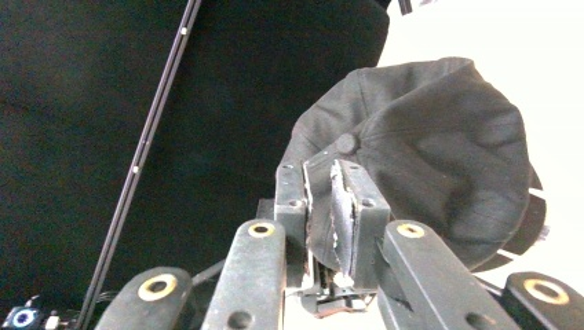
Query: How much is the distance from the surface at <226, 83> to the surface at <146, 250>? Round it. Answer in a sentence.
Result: The distance separating the surface at <226, 83> and the surface at <146, 250> is roughly 0.8 m.
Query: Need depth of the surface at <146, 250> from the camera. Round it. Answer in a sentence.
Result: The surface at <146, 250> is at a depth of 1.2 m.
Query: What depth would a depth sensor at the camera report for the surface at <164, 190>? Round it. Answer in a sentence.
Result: The surface at <164, 190> has a depth from the camera of 1.2 m.
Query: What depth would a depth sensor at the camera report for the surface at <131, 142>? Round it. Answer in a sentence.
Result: In this image, the depth of the surface at <131, 142> is roughly 1.1 m.
